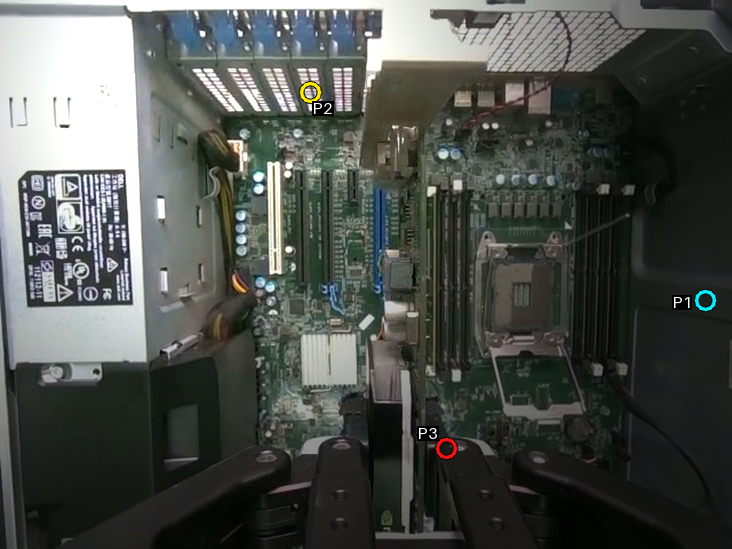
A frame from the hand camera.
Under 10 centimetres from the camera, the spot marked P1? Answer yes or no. No
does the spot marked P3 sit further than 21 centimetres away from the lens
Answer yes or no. No
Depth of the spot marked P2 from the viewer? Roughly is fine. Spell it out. Thirty centimetres
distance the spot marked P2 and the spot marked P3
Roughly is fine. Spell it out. Twenty-six centimetres
